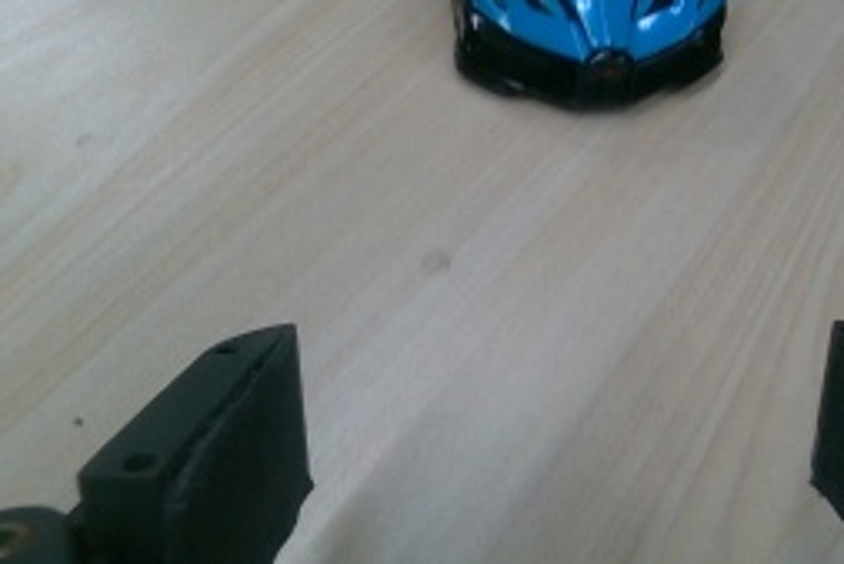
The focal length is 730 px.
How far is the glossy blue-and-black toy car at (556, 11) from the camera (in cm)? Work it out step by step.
Actual span ≈ 6.4 cm
Opposite edges: (455, 11), (725, 11)
Span in the image = 725 − 455 = 270 px
Distance = focal length × actual span / span in the image = 730 × 6.4 / 270 = 17.3 cm
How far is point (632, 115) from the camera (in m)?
0.177
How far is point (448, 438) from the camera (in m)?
0.133
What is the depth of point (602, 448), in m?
0.134
